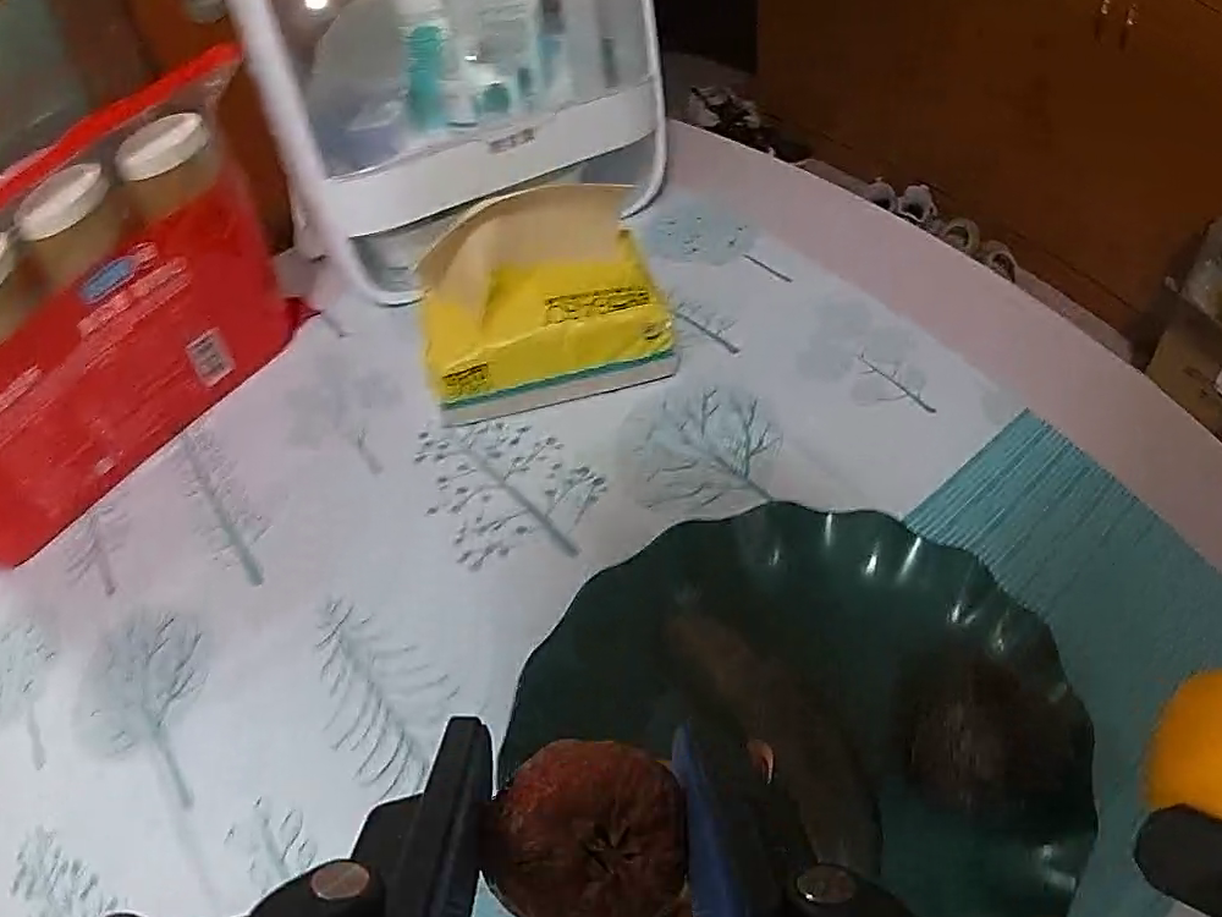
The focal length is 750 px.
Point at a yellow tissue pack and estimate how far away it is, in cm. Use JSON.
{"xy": [544, 306], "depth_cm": 38.0}
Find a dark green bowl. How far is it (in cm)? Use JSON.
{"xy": [863, 603], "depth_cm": 31.1}
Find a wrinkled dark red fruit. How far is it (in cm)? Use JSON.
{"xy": [584, 846], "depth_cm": 9.9}
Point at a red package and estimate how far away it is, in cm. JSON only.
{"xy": [14, 355], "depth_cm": 32.1}
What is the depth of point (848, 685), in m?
0.29
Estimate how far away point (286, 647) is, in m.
0.35
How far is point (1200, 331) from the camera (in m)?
1.05
